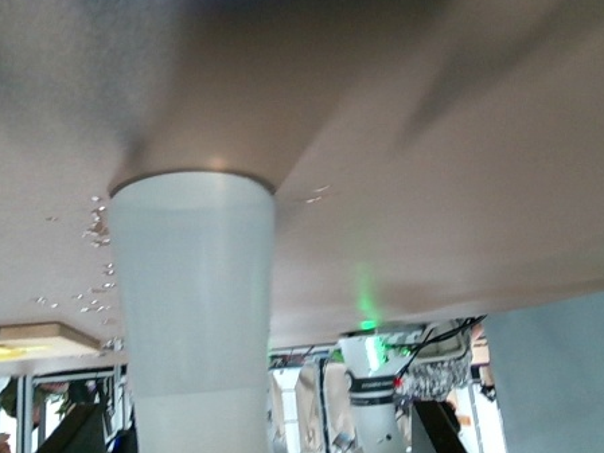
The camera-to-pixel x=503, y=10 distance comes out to 5 inches.
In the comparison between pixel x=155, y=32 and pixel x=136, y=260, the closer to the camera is pixel x=155, y=32.
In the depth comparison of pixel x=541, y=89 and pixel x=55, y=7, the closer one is pixel x=55, y=7.
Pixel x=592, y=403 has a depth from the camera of 66 inches.
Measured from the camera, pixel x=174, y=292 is 8 inches away.
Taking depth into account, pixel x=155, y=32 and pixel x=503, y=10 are 3 inches apart.
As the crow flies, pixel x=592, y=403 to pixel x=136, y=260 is 73 inches.
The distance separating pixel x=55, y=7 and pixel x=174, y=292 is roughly 5 inches.
